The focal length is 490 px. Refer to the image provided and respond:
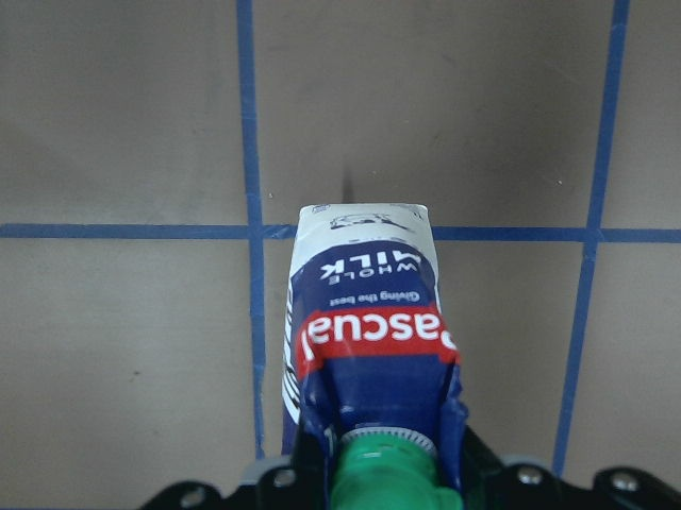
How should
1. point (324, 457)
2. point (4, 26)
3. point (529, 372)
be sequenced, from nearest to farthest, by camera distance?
point (324, 457)
point (4, 26)
point (529, 372)

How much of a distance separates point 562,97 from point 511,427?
9.85 inches

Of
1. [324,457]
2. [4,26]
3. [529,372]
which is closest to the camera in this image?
[324,457]

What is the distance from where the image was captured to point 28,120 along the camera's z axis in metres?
0.324

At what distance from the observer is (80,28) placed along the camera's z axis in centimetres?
31.0

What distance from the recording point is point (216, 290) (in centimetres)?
35.6

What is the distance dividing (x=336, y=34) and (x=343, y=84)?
31 mm

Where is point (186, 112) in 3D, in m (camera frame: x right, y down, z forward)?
(-0.105, -0.092, 0.324)

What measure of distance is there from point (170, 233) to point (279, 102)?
0.118m

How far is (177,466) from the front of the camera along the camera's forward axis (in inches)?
15.52

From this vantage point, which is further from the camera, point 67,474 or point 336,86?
point 67,474

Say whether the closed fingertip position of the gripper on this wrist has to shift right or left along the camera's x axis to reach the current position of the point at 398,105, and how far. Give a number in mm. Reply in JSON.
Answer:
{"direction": "right", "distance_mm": 23}

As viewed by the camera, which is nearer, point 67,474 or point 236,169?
point 236,169

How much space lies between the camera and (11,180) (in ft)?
1.097

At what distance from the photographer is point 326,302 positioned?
152 millimetres

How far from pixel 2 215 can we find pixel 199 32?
188 mm

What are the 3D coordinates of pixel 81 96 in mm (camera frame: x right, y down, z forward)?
(-174, -102, 320)

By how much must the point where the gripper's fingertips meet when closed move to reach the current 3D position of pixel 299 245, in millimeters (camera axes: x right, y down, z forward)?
(-31, -63, 54)

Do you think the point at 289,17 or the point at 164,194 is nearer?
the point at 289,17

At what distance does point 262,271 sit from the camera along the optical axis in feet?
1.158

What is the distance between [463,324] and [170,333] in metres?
0.217

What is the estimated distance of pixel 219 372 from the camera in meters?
0.373

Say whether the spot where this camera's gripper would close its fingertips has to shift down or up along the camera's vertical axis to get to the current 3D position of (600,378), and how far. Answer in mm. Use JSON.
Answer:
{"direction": "down", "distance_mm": 38}

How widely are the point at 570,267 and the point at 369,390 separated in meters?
0.272

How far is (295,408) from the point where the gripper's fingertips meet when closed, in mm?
36

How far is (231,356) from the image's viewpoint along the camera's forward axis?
1.214 feet

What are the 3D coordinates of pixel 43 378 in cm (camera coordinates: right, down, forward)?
(-23.1, 9.7, 37.3)
